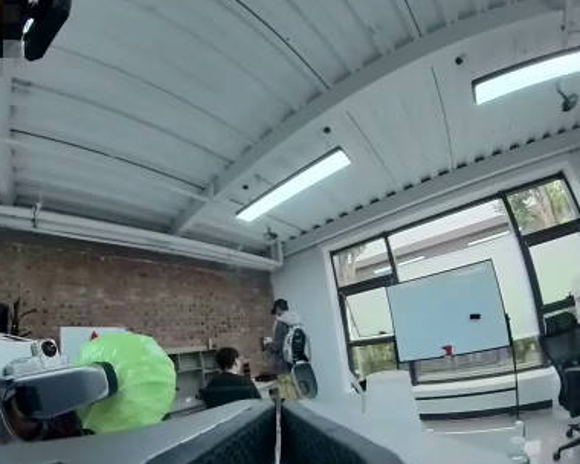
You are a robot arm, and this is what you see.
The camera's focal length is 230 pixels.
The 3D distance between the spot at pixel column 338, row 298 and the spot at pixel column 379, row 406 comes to 3196 mm.
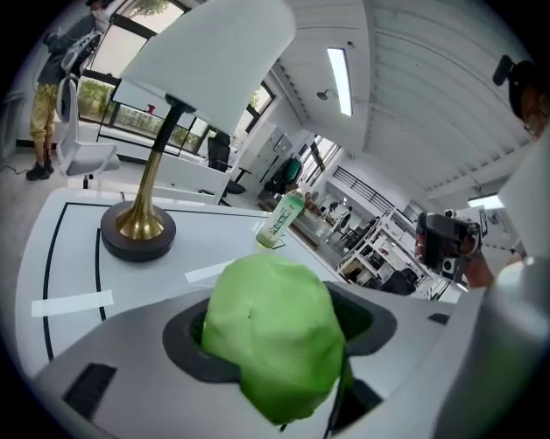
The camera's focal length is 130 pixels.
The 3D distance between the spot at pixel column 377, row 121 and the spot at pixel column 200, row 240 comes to 3168 mm.
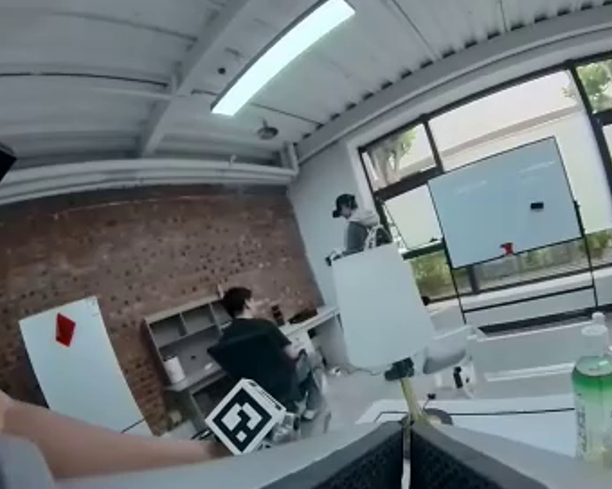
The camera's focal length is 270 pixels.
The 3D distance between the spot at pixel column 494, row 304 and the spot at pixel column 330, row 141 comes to 2744 mm.
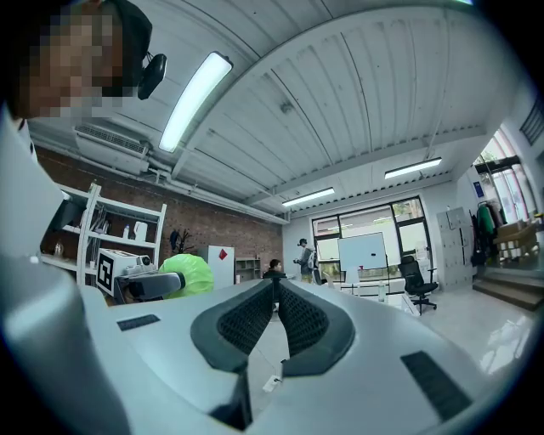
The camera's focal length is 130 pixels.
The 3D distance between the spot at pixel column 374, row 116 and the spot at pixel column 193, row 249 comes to 3740 mm.
